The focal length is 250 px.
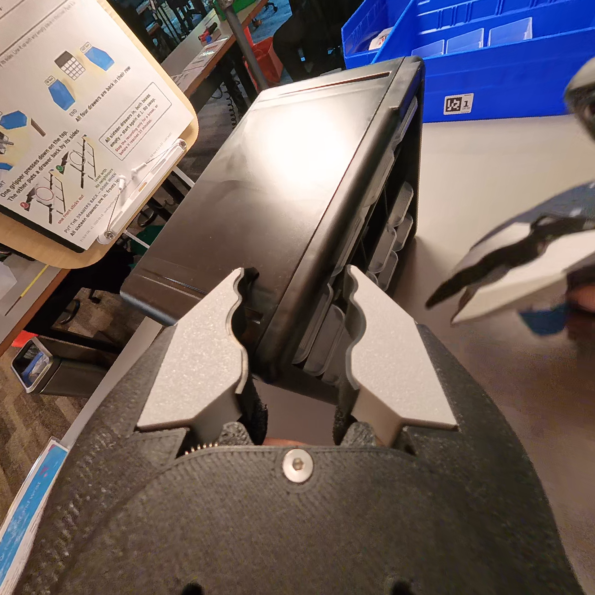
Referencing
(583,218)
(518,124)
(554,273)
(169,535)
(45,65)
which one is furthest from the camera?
(518,124)

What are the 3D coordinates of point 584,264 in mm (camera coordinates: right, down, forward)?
(168, -20, 147)

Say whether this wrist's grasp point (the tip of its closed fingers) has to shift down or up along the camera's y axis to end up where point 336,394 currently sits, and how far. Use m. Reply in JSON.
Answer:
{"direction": "down", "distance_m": 0.103}

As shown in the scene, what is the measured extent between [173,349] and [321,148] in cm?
16.9

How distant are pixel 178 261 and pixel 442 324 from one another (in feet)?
0.96

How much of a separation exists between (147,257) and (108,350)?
2012mm

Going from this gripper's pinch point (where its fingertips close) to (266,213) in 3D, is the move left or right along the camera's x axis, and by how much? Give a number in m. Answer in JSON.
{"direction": "left", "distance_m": 0.022}

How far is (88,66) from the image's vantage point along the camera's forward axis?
328mm

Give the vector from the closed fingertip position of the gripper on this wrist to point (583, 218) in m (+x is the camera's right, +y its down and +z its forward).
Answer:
(0.198, -0.038, 0.020)

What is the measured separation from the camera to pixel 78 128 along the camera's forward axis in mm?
334

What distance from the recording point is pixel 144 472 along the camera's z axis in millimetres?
53

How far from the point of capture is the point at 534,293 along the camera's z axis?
158 millimetres

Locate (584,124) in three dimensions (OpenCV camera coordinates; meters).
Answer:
(0.195, -0.117, 0.169)

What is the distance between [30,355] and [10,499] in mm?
904

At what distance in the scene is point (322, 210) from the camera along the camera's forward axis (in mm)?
154

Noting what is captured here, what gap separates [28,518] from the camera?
39.0 cm

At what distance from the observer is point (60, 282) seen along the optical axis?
1.26m

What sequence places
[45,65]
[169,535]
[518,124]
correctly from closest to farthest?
[169,535]
[45,65]
[518,124]

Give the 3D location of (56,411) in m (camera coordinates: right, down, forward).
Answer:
(-1.725, 0.816, 1.785)

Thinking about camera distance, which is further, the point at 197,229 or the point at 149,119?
the point at 149,119

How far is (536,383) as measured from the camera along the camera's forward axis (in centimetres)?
24.5

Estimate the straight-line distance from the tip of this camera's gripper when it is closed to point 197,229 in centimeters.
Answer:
9.6

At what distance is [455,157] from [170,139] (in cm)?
46.5

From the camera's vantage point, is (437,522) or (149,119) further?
(149,119)

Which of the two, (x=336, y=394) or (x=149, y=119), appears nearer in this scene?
(x=336, y=394)

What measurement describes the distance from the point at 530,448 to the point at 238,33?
2.703 feet

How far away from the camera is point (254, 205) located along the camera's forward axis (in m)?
0.18
